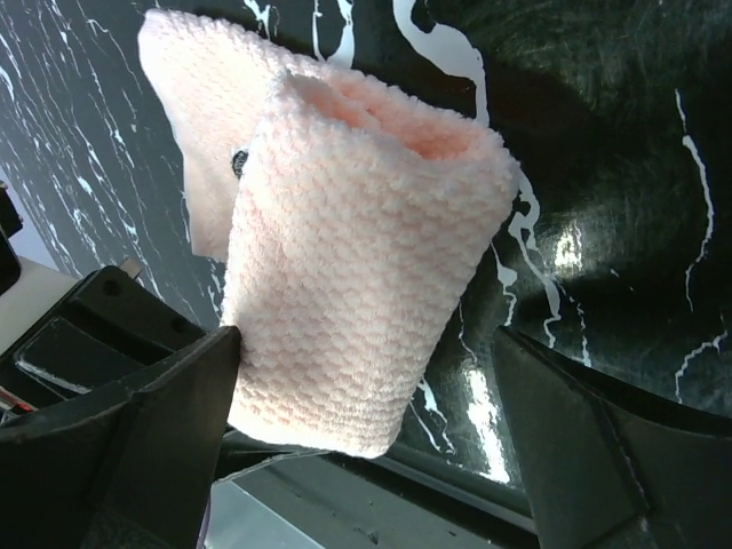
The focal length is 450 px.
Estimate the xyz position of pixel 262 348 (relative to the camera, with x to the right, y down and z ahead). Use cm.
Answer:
(-3.5, 2.2, 14.4)

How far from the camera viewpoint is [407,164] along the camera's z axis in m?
0.114

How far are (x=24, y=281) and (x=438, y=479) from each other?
0.218 meters

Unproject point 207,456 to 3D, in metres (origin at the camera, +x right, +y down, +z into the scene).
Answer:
(-0.044, 0.048, 0.119)

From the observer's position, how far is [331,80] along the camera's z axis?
147 millimetres

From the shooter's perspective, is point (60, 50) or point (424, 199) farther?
point (60, 50)

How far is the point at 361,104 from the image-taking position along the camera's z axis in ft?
0.454

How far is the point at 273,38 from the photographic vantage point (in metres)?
0.170

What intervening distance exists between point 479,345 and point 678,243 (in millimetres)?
77

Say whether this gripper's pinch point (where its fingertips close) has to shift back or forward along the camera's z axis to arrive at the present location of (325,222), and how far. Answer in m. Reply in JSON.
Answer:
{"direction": "back", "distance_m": 0.027}

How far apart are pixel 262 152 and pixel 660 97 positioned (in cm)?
9.8

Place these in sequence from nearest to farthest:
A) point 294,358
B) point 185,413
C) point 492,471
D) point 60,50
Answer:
point 185,413 → point 294,358 → point 492,471 → point 60,50

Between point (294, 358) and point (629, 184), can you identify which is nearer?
point (629, 184)

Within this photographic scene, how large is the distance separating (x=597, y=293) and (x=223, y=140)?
16.6cm

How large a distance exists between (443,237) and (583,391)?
5.2 cm

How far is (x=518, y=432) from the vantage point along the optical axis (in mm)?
125

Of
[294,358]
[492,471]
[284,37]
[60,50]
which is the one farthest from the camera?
[60,50]

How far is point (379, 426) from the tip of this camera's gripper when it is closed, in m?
0.032

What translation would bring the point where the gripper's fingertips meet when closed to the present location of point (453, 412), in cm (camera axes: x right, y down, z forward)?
(3.8, 3.9, 4.7)

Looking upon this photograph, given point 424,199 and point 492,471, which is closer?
point 424,199

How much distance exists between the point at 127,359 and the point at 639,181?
190mm

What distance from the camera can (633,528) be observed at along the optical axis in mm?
73

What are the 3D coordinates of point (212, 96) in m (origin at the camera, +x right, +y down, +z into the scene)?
(-0.068, -0.079, 0.191)

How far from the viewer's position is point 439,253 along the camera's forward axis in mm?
124

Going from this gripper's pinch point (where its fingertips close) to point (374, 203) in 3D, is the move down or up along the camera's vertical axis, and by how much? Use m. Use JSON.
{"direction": "up", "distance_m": 0.039}

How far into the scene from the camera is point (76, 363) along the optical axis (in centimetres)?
17.2

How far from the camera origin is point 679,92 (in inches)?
3.82
